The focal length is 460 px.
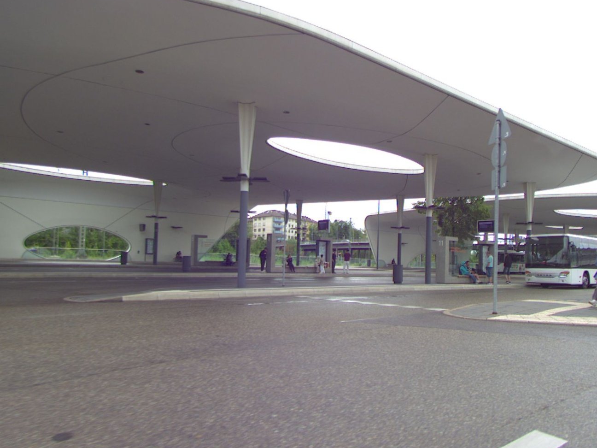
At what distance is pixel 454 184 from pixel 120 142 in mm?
23228

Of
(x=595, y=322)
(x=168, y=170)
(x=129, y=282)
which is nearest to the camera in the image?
(x=595, y=322)

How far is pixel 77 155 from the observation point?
27569 millimetres

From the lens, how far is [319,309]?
34.9 feet

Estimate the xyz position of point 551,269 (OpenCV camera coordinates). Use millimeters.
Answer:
(14417, 2524, 26041)

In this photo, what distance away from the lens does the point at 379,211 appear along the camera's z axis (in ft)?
206

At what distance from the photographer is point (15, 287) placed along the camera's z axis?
14.8 m

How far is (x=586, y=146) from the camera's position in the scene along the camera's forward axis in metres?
25.2

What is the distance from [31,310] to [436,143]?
61.0ft

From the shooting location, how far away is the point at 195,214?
49.6 m

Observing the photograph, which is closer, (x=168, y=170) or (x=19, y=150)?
(x=19, y=150)

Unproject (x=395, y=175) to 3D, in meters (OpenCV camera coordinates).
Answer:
(7.18, -3.44, 33.79)

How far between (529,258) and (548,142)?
7.23 meters

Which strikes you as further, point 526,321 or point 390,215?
point 390,215

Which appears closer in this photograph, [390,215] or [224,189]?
[224,189]

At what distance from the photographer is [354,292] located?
17200mm

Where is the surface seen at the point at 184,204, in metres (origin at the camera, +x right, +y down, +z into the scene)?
(-12.13, -1.93, 48.50)

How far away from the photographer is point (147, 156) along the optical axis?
88.9ft

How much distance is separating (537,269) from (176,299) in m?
22.2

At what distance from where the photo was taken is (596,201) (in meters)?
42.4

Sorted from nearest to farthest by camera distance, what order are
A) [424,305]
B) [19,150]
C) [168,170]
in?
[424,305], [19,150], [168,170]

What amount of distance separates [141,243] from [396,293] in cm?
3511

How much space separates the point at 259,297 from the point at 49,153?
65.0 feet
